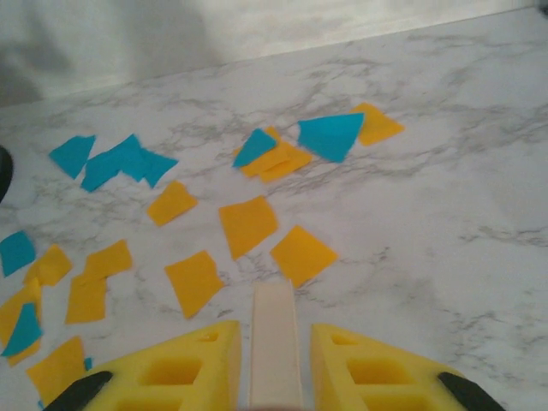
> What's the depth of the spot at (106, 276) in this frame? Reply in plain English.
It's about 34.6 cm away.
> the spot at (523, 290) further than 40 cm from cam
no
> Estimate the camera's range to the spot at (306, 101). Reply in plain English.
Somewhere near 44.0 cm.
